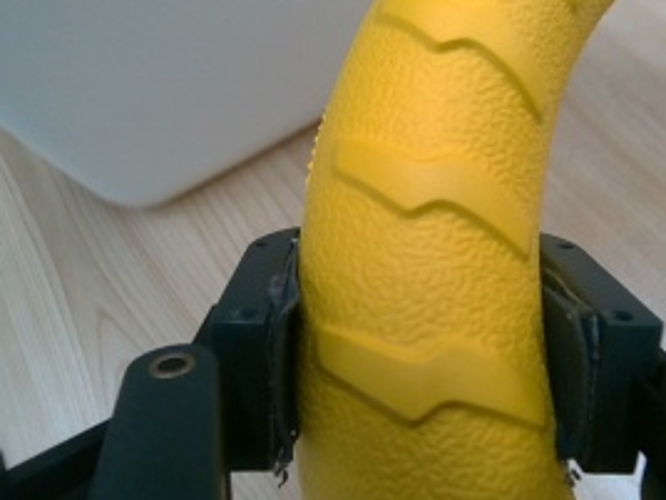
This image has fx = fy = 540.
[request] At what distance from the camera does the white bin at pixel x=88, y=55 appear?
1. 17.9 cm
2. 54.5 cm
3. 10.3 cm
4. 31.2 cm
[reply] 1
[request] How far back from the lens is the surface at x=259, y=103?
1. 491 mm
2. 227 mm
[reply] 2
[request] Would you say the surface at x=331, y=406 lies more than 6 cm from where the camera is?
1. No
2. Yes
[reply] 2
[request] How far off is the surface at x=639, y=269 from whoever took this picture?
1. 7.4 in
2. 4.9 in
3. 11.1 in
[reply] 1
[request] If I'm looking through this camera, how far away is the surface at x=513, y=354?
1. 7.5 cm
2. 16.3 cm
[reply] 1
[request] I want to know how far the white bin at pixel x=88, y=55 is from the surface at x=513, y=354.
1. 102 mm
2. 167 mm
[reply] 2
